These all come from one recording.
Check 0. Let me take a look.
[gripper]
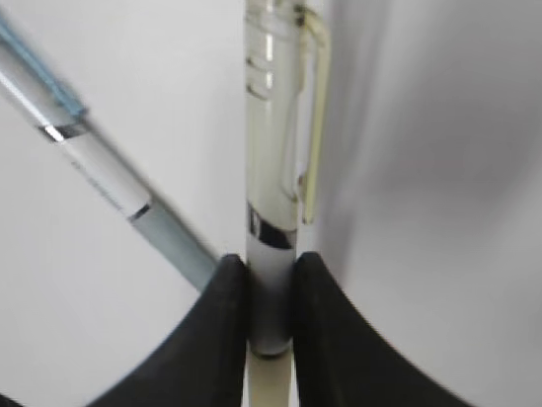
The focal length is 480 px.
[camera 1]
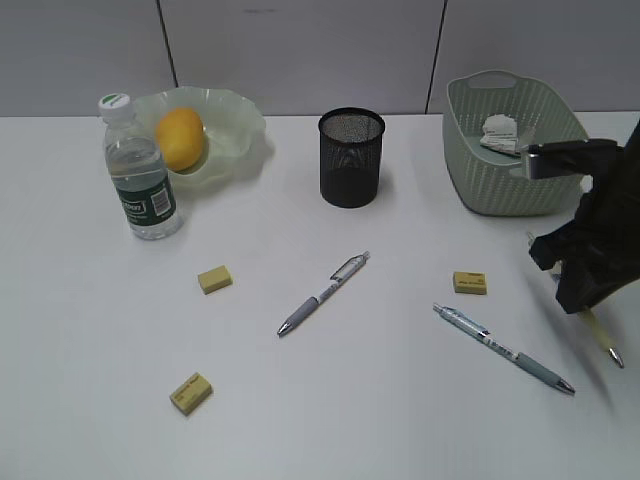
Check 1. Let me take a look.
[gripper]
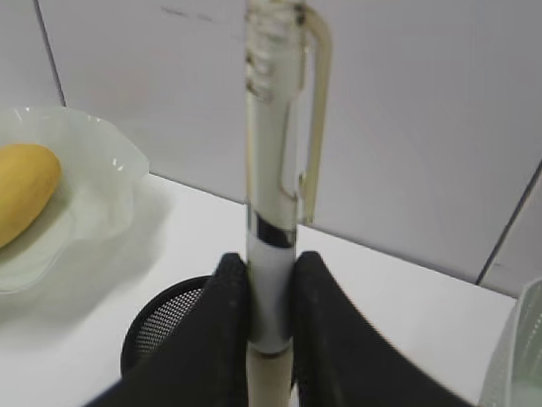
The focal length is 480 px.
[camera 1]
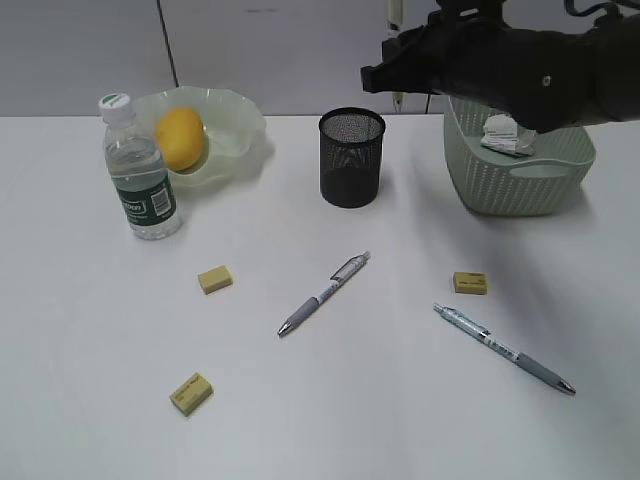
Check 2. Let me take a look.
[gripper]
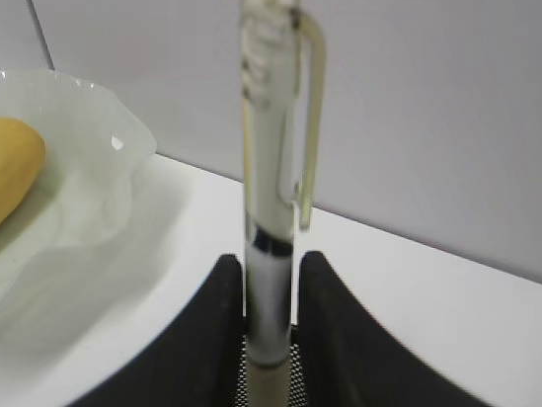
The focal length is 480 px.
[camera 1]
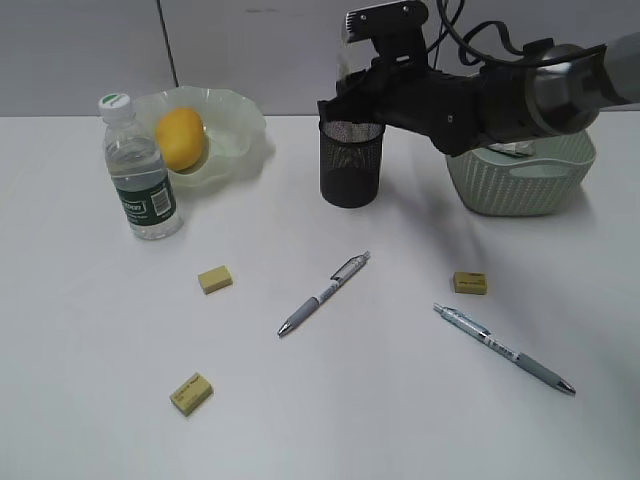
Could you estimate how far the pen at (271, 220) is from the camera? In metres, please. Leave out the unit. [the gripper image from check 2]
0.10
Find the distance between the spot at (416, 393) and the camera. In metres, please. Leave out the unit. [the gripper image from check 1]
0.07
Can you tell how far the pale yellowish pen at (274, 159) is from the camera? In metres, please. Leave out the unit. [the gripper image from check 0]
0.10
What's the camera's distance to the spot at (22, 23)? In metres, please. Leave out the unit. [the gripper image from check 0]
0.14
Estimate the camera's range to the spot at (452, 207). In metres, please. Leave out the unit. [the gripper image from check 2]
0.29
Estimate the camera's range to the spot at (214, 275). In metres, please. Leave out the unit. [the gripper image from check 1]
0.11
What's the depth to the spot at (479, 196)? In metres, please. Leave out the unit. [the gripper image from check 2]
0.28
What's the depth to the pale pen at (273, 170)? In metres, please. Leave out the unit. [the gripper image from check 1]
0.10
